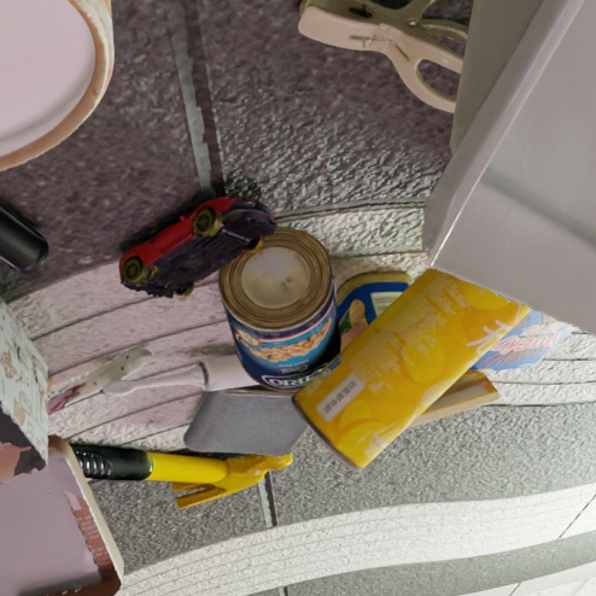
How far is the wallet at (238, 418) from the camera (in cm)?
96.8
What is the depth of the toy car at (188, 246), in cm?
67.5
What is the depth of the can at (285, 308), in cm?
74.0
